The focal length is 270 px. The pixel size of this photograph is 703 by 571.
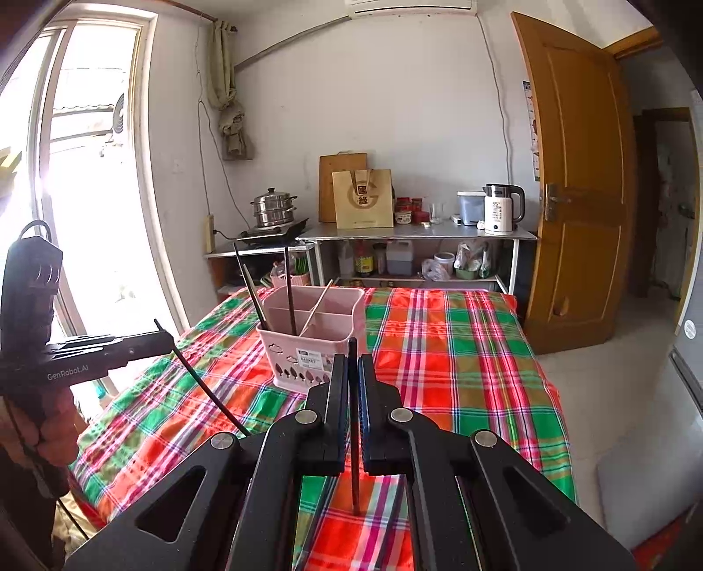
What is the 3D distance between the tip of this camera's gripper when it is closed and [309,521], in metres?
0.22

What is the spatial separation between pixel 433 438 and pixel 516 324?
54.2cm

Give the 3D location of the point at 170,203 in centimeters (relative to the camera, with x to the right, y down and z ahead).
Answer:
(-98.9, -50.7, 119.7)

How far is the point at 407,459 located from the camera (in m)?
0.07

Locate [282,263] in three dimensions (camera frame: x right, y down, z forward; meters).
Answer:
(-0.381, -0.179, 1.505)

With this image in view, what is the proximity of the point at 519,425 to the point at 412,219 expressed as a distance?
53.93 inches

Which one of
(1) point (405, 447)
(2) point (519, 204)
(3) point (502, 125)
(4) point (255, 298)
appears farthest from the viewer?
(3) point (502, 125)

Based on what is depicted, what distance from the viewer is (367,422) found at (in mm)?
78

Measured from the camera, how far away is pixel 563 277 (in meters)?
1.11

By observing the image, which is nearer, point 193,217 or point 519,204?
point 519,204

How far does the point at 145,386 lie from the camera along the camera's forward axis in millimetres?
407

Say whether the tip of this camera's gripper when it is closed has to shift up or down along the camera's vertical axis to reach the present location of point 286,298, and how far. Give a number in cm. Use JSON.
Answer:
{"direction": "up", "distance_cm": 3.1}

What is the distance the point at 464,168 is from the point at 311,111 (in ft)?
3.40

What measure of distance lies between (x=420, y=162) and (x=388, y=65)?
2.298ft

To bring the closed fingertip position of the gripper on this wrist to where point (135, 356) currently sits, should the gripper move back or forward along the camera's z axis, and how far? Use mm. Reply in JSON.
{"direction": "forward", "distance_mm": 20}

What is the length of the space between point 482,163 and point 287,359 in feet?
5.23

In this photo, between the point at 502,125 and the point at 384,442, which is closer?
the point at 384,442

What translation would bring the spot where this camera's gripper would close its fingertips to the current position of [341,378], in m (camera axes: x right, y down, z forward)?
(-0.004, -0.005, -0.031)

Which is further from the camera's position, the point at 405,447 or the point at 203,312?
the point at 203,312

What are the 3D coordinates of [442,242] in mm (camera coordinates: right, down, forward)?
(580, -324, 1598)

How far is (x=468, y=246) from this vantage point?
1362mm

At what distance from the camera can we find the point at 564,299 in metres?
1.16

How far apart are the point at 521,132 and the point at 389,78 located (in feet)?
2.91

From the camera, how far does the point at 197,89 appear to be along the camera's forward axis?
112.1cm

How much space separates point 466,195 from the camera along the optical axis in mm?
1265

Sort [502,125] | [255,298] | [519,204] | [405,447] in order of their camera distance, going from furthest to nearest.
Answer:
[502,125] → [519,204] → [255,298] → [405,447]

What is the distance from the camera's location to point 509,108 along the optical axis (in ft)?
3.76
